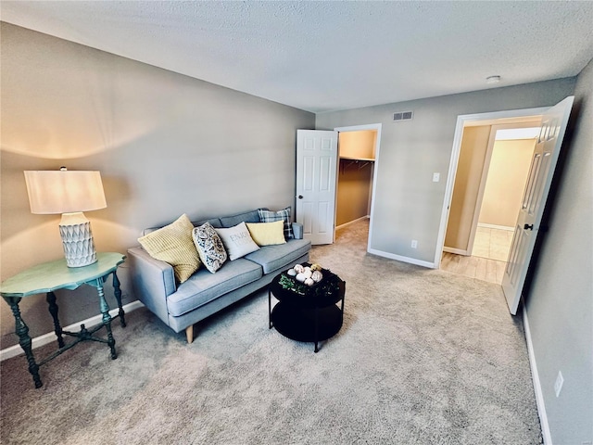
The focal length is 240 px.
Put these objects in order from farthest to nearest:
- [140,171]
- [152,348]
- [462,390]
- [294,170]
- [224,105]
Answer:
[294,170]
[224,105]
[140,171]
[152,348]
[462,390]

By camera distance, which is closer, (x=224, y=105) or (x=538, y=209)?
(x=538, y=209)

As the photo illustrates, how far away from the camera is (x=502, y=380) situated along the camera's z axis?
5.68 ft

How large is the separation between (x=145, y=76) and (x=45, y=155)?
1.12 meters

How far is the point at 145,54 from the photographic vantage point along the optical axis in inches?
83.5

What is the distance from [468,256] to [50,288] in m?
5.25

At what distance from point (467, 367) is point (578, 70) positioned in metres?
2.91

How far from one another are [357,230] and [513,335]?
3611mm

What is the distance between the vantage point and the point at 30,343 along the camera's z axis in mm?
1546

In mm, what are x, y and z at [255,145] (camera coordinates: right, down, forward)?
(-601, -1127, 3498)

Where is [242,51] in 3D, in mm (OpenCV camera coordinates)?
(-463, -1460, 2051)

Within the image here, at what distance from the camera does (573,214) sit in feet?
5.81

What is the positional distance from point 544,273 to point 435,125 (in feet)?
7.06

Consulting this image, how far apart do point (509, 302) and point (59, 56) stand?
4.74 m

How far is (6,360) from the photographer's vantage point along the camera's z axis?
183cm

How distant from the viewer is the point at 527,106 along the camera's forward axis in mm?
2678

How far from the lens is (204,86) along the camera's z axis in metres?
2.79

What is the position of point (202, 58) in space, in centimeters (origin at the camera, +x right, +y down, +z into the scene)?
(-86, -150, 221)

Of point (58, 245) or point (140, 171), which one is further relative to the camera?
point (140, 171)

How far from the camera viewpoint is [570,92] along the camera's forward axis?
8.04 feet

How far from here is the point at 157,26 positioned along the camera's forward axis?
5.56 ft

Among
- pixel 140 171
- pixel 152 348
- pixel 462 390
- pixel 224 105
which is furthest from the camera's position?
pixel 224 105
